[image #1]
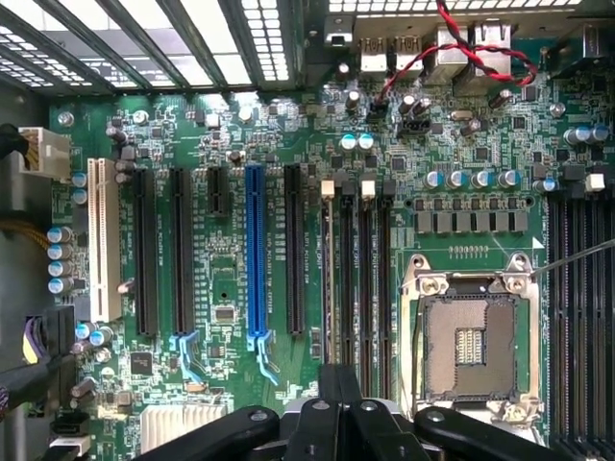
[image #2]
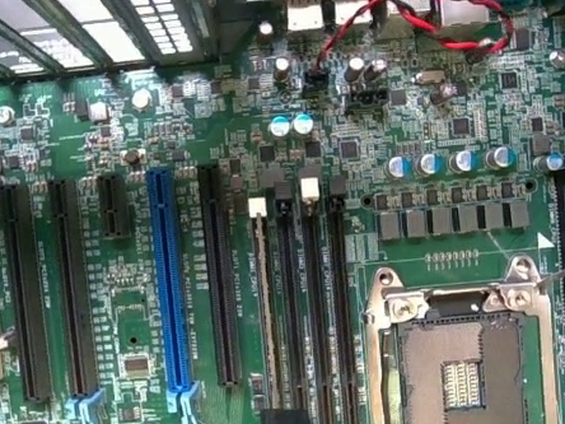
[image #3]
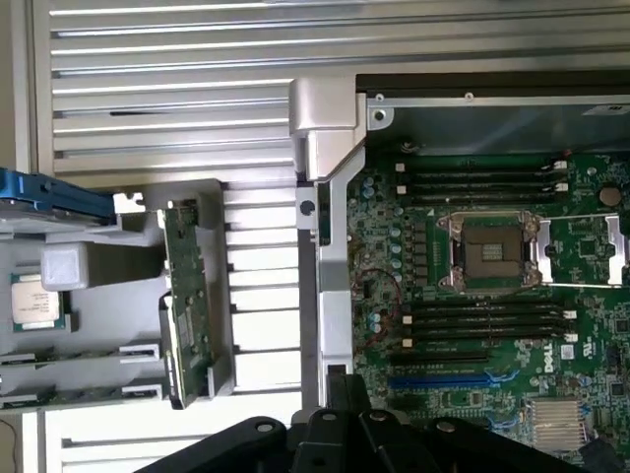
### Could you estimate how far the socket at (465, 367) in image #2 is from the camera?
Approx. 21.0 centimeters

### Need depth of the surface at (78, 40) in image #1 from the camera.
Approx. 15.4 centimeters

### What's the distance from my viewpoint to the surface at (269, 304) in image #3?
Approx. 37.5 centimeters

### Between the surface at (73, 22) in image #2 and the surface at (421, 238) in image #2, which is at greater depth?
The surface at (421, 238) in image #2

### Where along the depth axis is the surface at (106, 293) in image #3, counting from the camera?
Approx. 36.7 centimeters

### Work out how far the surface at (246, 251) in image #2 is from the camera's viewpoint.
Approx. 20.7 centimeters

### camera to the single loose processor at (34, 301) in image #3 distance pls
Approx. 35.3 centimeters

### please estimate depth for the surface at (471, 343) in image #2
Approx. 20.9 centimeters

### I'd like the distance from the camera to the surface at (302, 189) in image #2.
Approx. 18.9 centimeters

